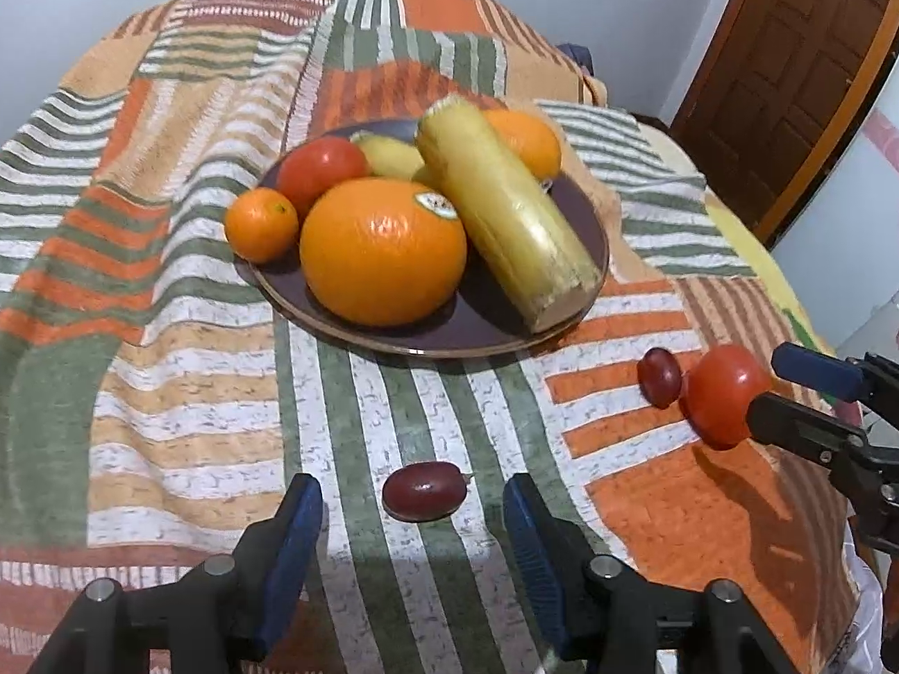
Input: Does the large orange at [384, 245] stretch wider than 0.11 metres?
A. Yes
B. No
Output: B
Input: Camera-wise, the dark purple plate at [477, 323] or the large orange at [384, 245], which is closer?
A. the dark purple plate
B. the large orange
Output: B
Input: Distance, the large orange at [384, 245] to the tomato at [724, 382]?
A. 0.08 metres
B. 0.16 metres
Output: B
